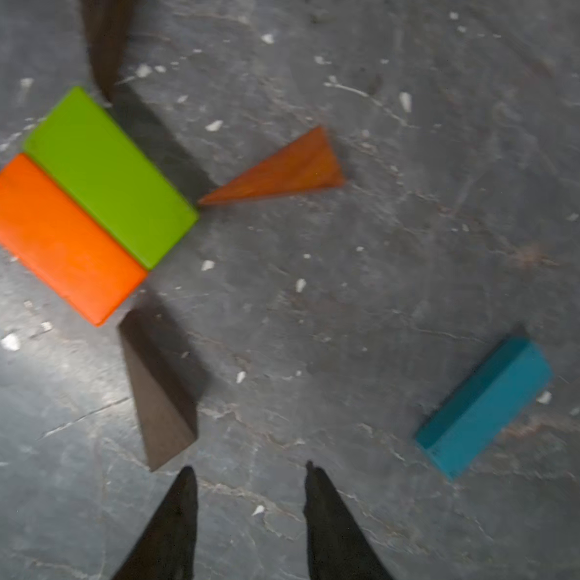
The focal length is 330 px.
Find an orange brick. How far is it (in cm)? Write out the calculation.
Location: (31, 216)
Endpoints: (31, 269), (84, 212)
Apparent size = √((84 − 31)² + (269 − 212)²) = 78 px
True size ≈ 2.8 cm
Distance from the camera = focal length × true size ÷ apparent size = 330 × 2.8 ÷ 78 = 11.8 cm
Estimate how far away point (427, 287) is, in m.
0.190
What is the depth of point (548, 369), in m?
0.200
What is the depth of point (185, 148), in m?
0.153
